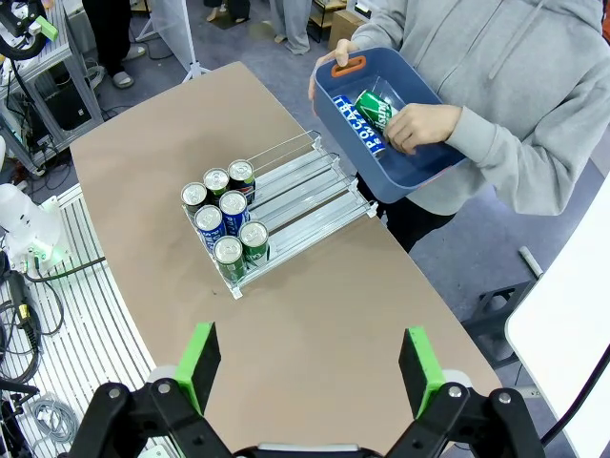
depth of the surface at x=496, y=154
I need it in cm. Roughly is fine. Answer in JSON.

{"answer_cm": 50}

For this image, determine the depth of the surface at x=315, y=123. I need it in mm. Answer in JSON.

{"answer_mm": 2035}

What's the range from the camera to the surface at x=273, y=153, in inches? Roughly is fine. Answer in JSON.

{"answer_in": 34}

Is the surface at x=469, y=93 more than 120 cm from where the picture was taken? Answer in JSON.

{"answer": false}

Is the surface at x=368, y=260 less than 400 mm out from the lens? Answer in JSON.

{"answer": false}

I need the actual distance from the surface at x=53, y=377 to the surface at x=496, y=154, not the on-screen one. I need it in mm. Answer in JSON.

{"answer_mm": 1132}

